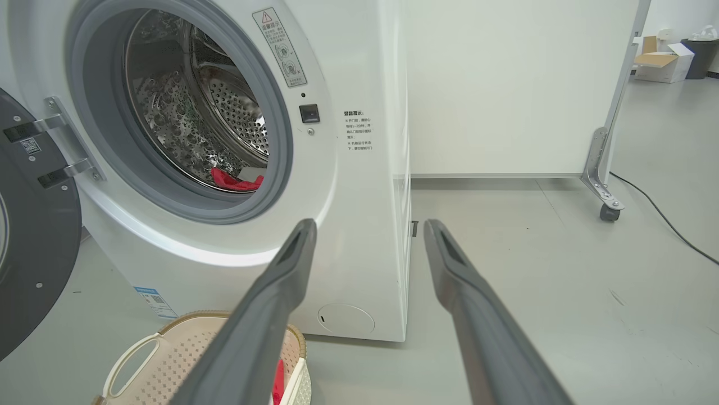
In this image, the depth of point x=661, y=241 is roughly 66.4 cm.
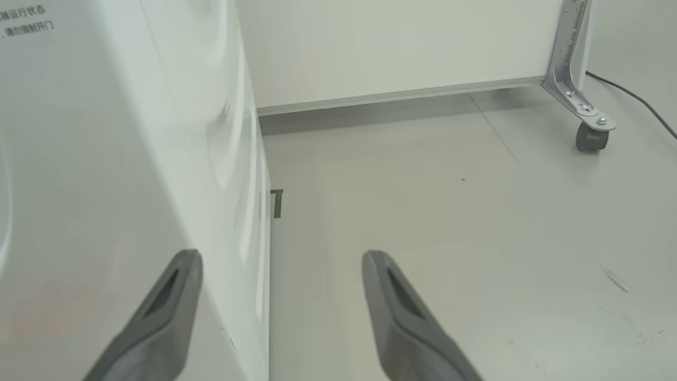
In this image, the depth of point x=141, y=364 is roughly 6.4 cm.
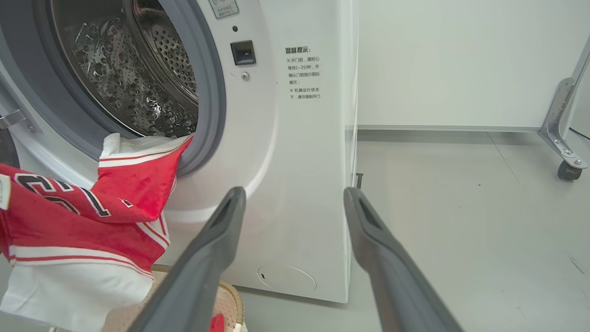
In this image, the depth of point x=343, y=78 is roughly 22.0 cm.
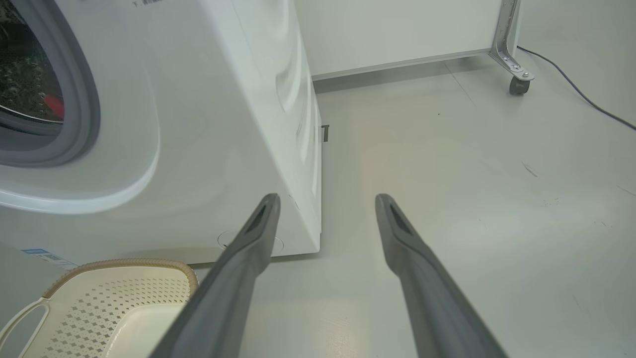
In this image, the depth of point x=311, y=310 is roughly 39.9 cm.
